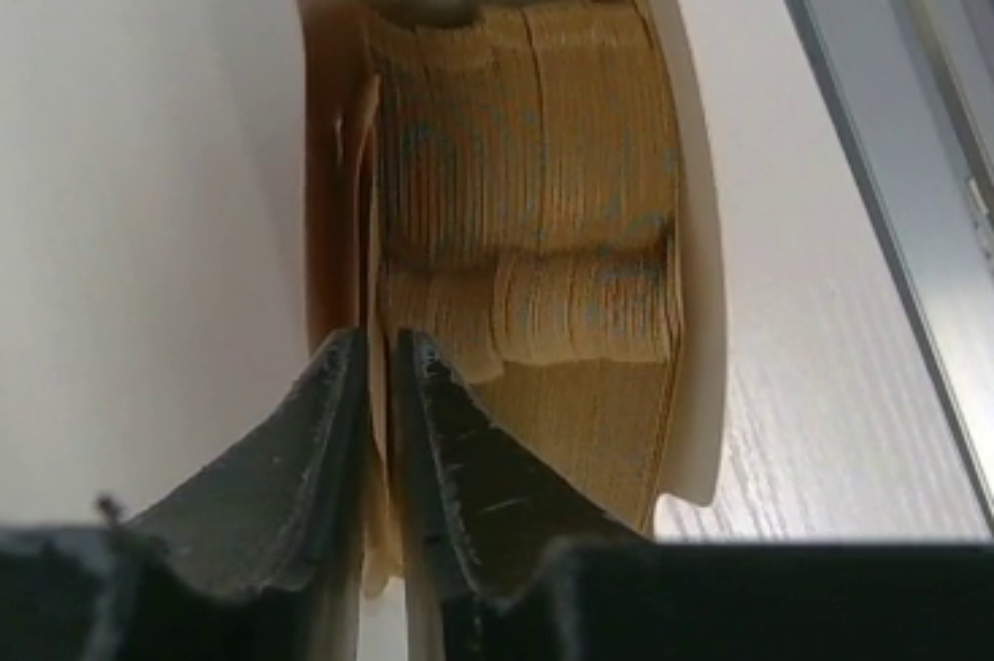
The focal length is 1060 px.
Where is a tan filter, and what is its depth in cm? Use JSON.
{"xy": [528, 163], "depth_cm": 16.0}
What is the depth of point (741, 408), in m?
0.27
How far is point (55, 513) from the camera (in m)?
0.28
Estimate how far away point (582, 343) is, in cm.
16.0
